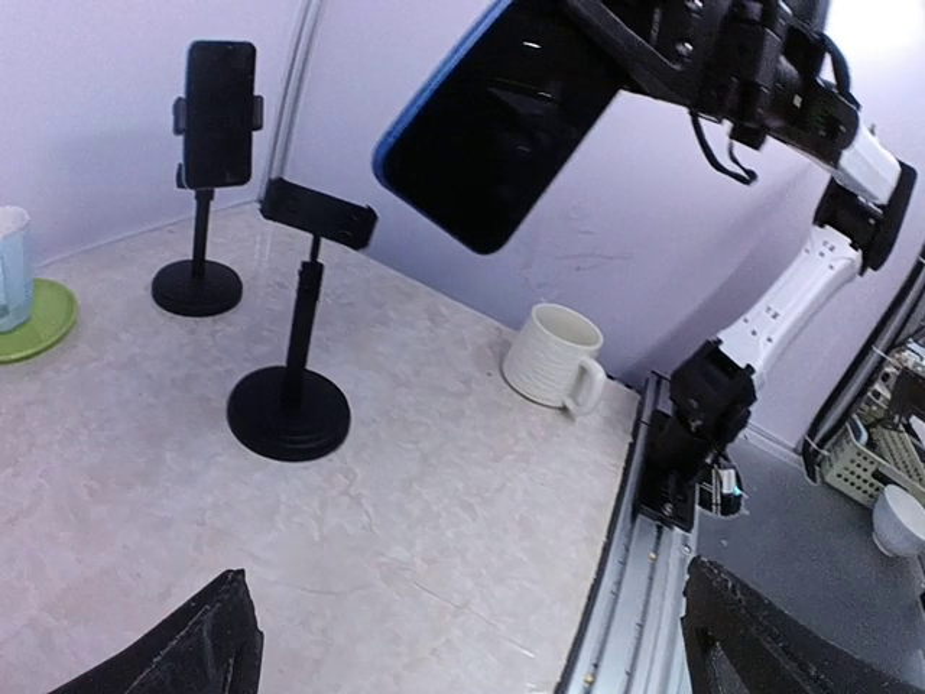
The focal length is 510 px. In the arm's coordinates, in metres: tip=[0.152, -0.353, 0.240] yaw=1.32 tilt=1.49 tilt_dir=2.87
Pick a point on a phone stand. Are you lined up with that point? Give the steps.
Phone stand: at (286, 412)
Spot straight below the gripper: below the image
Gap right in the image ~ -0.097 m
Gap up in the image ~ 0.281 m
Image right, in the arm's axes = (cos(yaw), sin(yaw)) = (cos(1.32), sin(1.32)) = (0.248, 0.969)
Image up, in the arm's axes = (-sin(yaw), cos(yaw)) = (-0.969, 0.248)
Move = gap right * image right + gap up * image up = -0.097 * (0.248, 0.969) + 0.281 * (-0.969, 0.248) = (-0.296, -0.024) m
Target = tip + move = (0.152, -0.353) + (-0.296, -0.024) = (-0.144, -0.377) m
Distance to move = sqrt((-0.296)**2 + (-0.024)**2) = 0.297 m
Lined up (within 0.02 m)? 0.297 >= 0.02, so no
